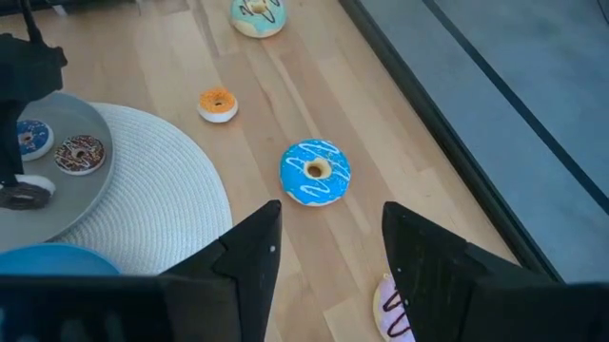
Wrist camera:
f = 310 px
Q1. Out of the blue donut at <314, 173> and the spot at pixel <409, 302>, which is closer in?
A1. spot at pixel <409, 302>

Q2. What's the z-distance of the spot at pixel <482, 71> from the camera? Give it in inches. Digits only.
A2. 66.0

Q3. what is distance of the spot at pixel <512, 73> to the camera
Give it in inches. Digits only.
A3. 66.9

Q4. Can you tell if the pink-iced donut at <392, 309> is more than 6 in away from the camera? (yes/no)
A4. Yes

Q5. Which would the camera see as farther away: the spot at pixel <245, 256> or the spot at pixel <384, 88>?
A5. spot at pixel <384, 88>

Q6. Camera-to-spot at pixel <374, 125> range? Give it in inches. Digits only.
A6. 16.9

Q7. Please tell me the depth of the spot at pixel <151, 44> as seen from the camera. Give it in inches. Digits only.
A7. 17.5

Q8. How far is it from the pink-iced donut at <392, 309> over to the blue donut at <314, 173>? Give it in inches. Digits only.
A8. 6.6

